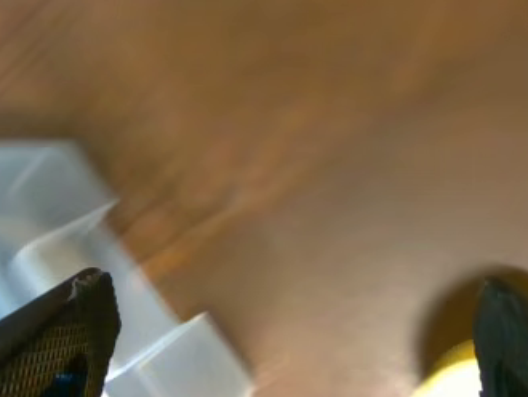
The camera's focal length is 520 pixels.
Query: The container at (x=23, y=200), relative to the gripper: left side or right side? Use a full sentence.
Result: In the photo, the container at (x=23, y=200) is found to the left of the gripper.
Query: How deep is the container at (x=23, y=200) relative to the fingertips, in the gripper's pointing direction? [cm] Use a full sentence.
Result: Ignoring sideways offset, the container at (x=23, y=200) is ahead of the fingertips along the gripper's axis by 21.6 centimeters.
